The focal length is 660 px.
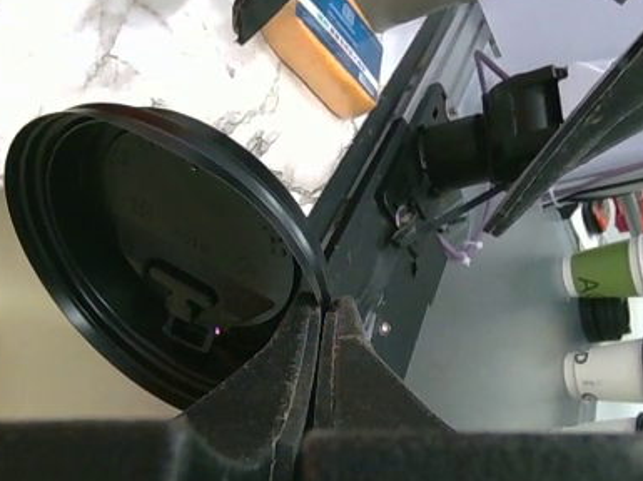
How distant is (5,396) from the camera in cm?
26.0

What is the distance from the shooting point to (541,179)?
6.35 inches

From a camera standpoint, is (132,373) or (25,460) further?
(132,373)

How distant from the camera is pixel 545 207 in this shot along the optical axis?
0.899 m

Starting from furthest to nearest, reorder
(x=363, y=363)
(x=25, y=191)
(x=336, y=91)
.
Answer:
1. (x=336, y=91)
2. (x=25, y=191)
3. (x=363, y=363)

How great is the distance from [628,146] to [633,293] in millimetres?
197

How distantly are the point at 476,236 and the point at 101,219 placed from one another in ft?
1.793

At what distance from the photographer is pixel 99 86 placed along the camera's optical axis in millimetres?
330

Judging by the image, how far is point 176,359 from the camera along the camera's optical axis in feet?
0.579

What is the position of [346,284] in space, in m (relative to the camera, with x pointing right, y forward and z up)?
(0.019, 0.479, -0.032)

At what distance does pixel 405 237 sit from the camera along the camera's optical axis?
21.46 inches

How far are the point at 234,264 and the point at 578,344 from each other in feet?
2.827

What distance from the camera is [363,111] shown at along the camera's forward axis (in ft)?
1.619

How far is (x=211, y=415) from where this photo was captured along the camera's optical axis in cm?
8.2

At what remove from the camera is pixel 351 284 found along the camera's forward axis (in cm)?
48.3

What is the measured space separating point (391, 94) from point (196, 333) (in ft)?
1.469

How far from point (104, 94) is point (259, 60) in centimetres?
13.5

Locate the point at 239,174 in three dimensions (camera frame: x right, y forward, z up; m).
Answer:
(-0.018, 0.142, 0.014)

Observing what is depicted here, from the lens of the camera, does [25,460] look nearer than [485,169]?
Yes

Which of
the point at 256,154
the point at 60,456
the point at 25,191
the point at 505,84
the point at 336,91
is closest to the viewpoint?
the point at 60,456

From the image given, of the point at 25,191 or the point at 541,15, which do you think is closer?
the point at 25,191

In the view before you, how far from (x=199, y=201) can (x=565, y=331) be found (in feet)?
2.687

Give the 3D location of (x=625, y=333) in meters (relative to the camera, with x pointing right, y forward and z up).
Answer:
(0.446, 0.938, -0.136)
